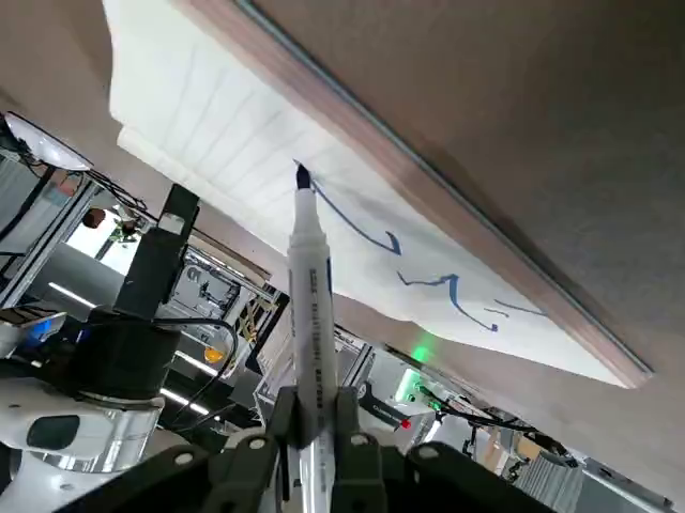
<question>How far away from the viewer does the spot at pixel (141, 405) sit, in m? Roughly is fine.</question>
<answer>0.33</answer>
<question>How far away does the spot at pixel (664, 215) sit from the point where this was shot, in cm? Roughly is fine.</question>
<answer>7</answer>
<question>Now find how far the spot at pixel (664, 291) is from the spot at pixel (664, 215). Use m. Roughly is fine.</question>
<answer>0.03</answer>
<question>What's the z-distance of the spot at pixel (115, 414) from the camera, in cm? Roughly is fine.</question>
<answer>30</answer>
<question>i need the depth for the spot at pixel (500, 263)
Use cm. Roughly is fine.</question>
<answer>12</answer>
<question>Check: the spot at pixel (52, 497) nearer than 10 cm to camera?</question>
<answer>No.</answer>
